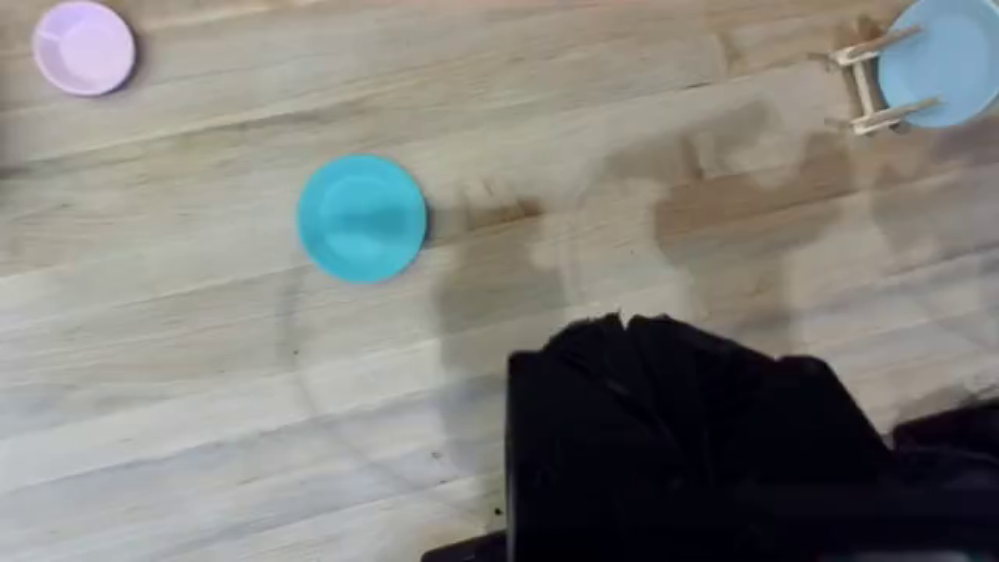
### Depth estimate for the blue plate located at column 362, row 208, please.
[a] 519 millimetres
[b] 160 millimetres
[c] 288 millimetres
[a] 519 millimetres

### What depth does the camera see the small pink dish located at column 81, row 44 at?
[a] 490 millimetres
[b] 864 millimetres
[a] 490 millimetres

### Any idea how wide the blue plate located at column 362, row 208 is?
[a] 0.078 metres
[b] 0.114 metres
[b] 0.114 metres

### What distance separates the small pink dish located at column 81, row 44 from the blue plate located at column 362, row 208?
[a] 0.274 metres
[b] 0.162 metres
[a] 0.274 metres

